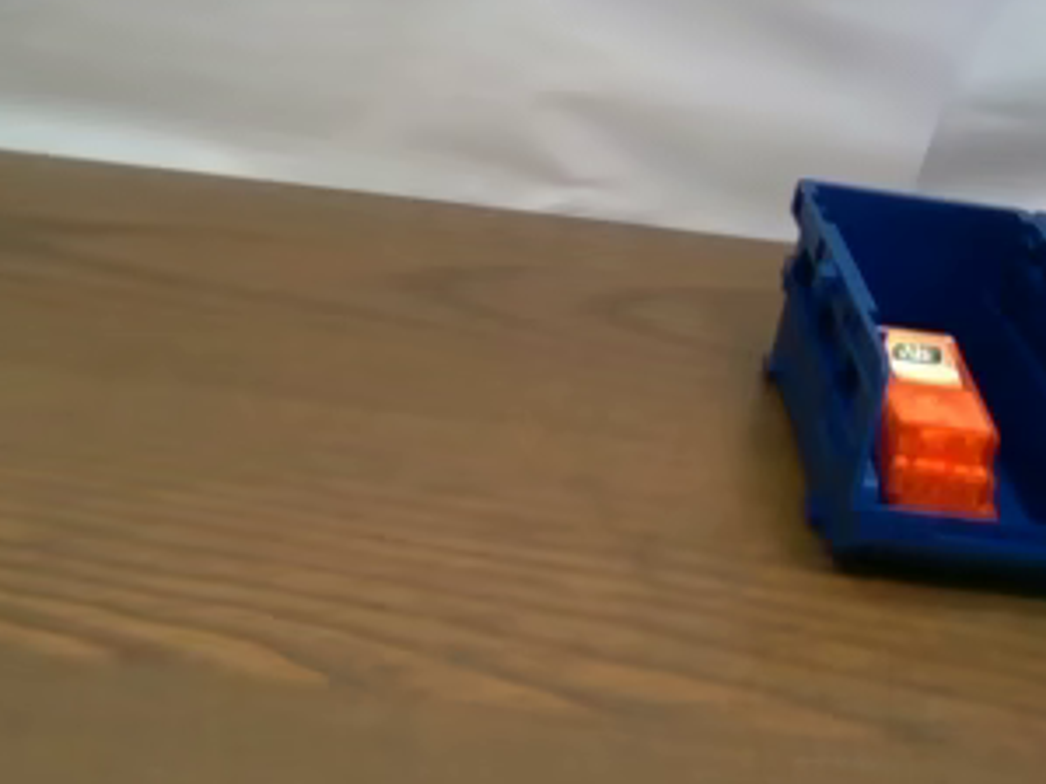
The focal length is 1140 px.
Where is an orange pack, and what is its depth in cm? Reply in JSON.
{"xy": [935, 425], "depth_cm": 39.4}
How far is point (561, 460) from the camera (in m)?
0.43
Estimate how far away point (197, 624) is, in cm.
33.7
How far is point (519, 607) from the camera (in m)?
0.36
